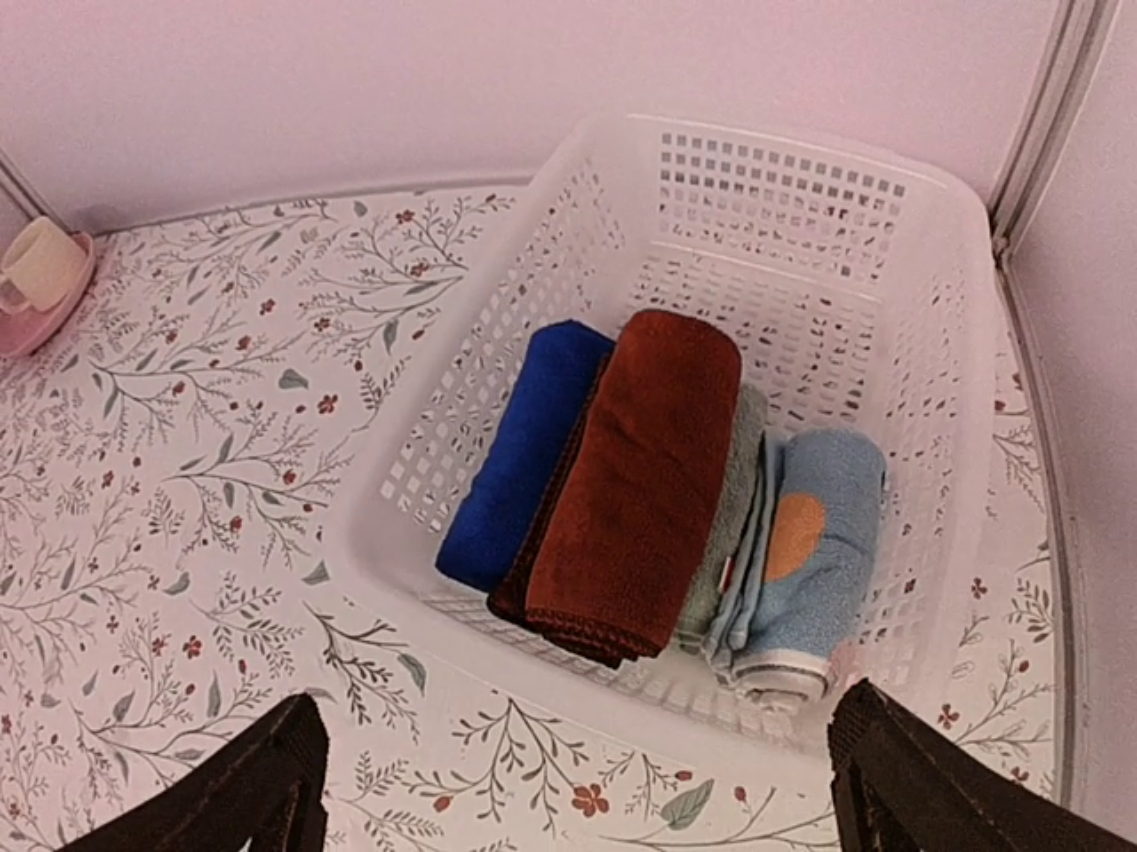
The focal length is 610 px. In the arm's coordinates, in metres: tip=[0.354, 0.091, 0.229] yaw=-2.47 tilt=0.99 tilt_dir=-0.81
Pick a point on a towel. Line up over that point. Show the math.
Towel: at (484, 540)
Going straight down, the gripper lands at: (626, 740)
Offset right in the picture ≈ -0.062 m
Offset up in the picture ≈ 0.092 m
Picture right, in the arm's axes = (cos(yaw), sin(yaw)) = (cos(-2.47), sin(-2.47)) = (-0.783, -0.622)
Picture up, in the arm's axes = (-sin(yaw), cos(yaw)) = (0.622, -0.783)
Move = offset right · picture right + offset up · picture up = -0.062 · (-0.783, -0.622) + 0.092 · (0.622, -0.783) = (0.106, -0.033) m
Goal = tip + move = (0.354, 0.091) + (0.106, -0.033) = (0.460, 0.058) m
Distance to move = √(0.106² + (-0.033)²) = 0.111 m
Lined up to begin with (within 0.02 m)? 0.111 ≥ 0.02, so no
